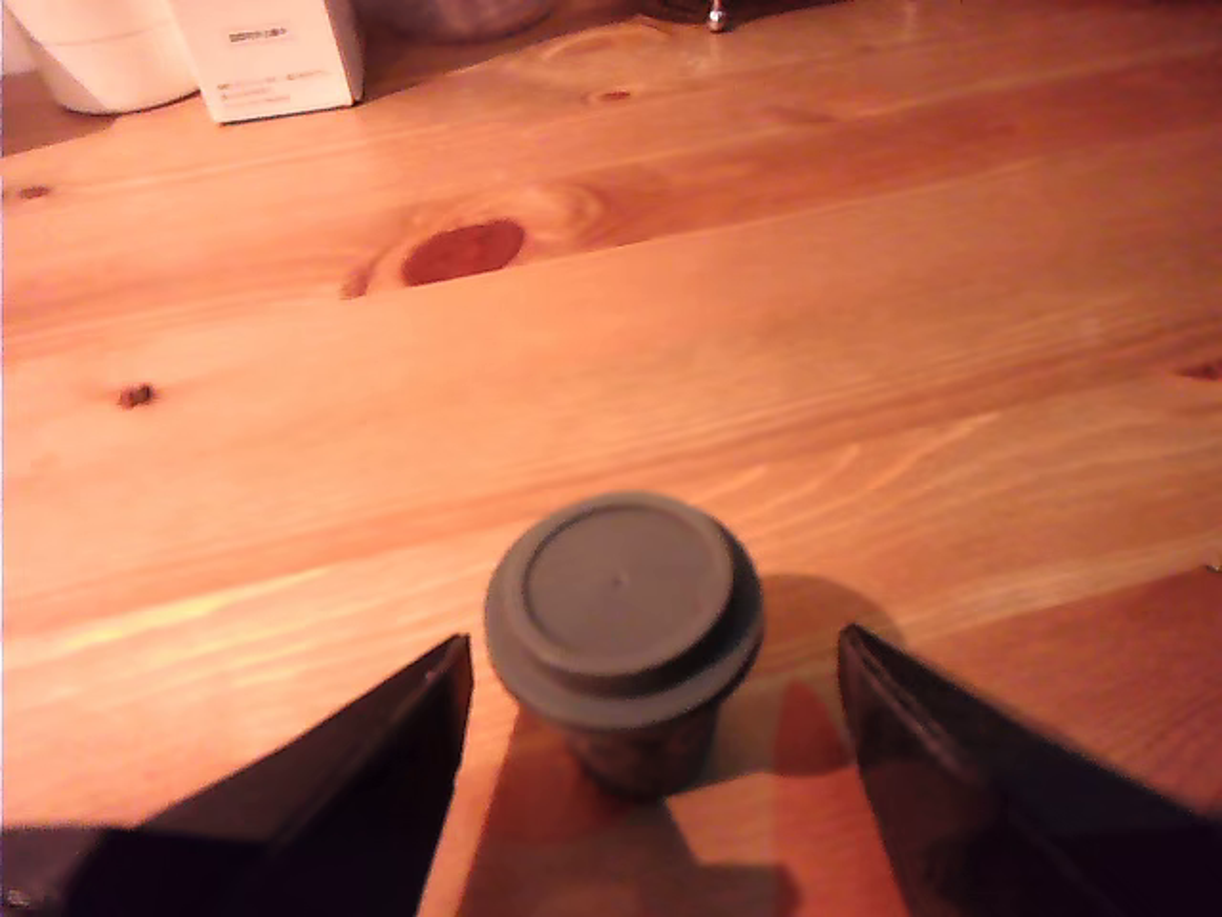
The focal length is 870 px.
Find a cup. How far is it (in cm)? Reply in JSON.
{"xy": [621, 612], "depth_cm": 10.6}
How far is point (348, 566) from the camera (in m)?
0.170
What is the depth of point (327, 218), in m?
0.269
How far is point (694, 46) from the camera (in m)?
0.338
